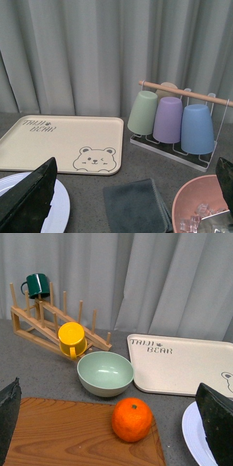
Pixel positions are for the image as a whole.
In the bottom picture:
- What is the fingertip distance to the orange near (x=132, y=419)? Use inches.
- 11.2 inches.
